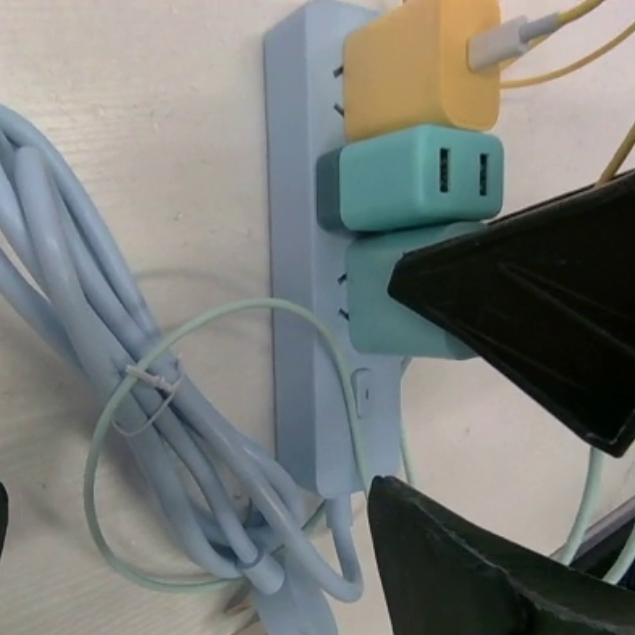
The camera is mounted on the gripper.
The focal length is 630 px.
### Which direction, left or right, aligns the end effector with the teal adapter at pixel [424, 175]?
right

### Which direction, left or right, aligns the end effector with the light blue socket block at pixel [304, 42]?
right

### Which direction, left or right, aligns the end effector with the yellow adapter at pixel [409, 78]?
right

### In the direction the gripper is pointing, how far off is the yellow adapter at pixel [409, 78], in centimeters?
11.5

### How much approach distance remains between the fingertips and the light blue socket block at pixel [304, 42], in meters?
0.142

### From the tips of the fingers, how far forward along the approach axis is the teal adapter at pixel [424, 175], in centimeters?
8.2

